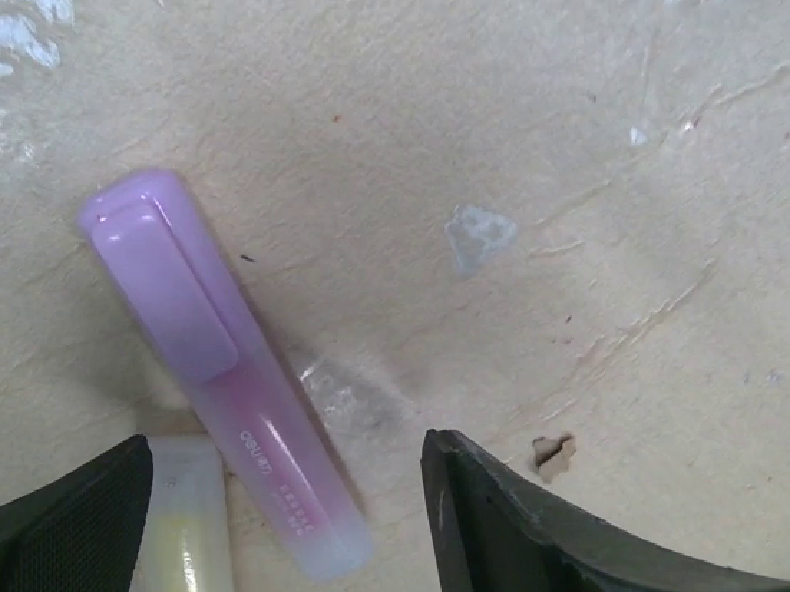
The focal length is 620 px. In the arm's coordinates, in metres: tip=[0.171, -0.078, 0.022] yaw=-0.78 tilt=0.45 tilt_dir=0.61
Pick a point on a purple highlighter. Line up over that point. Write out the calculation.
Purple highlighter: at (214, 363)
Going straight down, the gripper lands at: (295, 429)
Offset right in the image ≈ -0.018 m
Offset up in the image ≈ 0.021 m
Image right, in the arm's axes = (cos(yaw), sin(yaw)) = (cos(-0.78), sin(-0.78)) = (0.711, -0.703)
Image up, in the arm's axes = (-sin(yaw), cos(yaw)) = (0.703, 0.711)
Move = offset right × image right + offset up × image up = -0.018 × (0.711, -0.703) + 0.021 × (0.703, 0.711) = (0.002, 0.028) m
Goal = tip + move = (0.171, -0.078) + (0.002, 0.028) = (0.173, -0.050) m
Length of the move = √(0.002² + 0.028²) = 0.028 m
Lined up already (within 0.02 m)? 0.028 ≥ 0.02, so no
